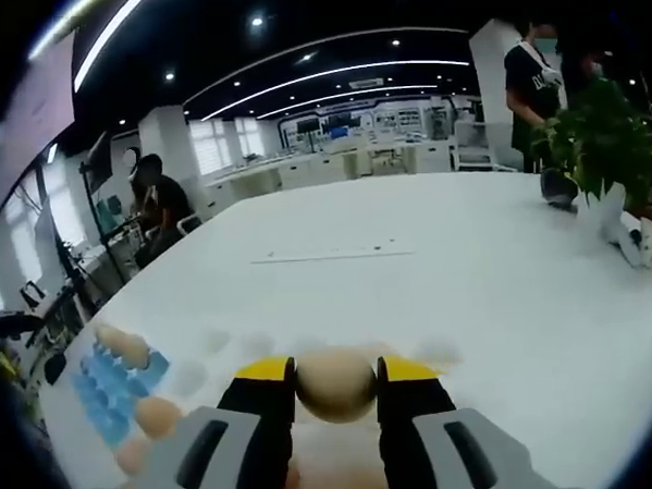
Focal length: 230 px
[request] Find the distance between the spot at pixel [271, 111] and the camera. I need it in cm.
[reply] About 551.2 cm
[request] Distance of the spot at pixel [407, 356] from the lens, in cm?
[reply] About 18.1 cm
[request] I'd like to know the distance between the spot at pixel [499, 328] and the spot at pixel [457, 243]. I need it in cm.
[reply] About 18.6 cm
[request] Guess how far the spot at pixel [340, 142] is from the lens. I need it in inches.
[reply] About 97.7 in
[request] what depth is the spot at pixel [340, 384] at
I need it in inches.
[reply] About 3.4 in
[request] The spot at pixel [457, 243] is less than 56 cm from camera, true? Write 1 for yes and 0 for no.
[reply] 1
